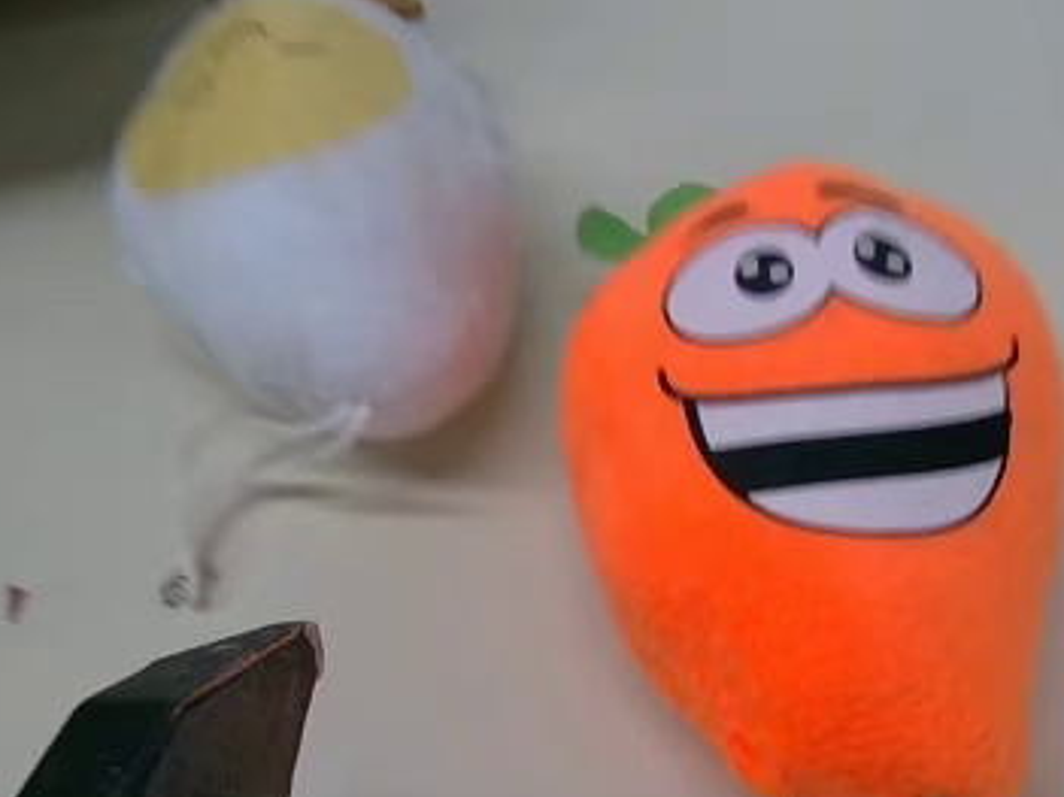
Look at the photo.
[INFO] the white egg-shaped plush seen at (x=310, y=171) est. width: 7.5 centimeters
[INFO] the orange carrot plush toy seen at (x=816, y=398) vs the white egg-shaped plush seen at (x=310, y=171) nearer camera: the orange carrot plush toy
